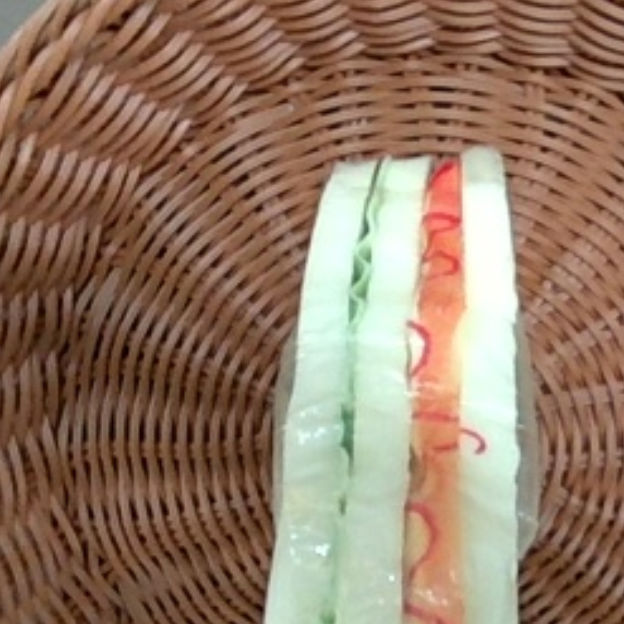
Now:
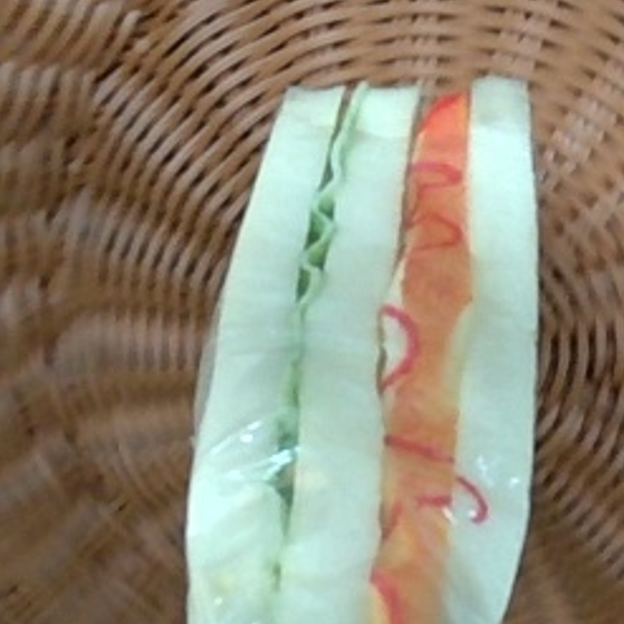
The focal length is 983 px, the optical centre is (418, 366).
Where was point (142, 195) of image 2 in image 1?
[170, 280]
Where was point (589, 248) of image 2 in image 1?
[575, 368]
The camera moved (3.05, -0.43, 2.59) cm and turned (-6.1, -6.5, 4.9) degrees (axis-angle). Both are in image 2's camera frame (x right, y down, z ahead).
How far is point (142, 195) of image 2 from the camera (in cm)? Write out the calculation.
Same point in image 1: (170, 280)
Lens distortion: small
Without the rotation = (170, 280) rotated by (6.1, 6.5, -4.9) degrees = (272, 193)
Disparity in x = 272 - 142 = 130 px
Pixels from centre = 272 - 418 = -146 px
Depth = (focal length × move right - pixels from centre × move ahead) / disparity = (983 × 3.05 - (-146) × 2.59) / 130 = (2998.15 - (-378.14)) / 130 = 3376.29 / 130 = 26.0 cm
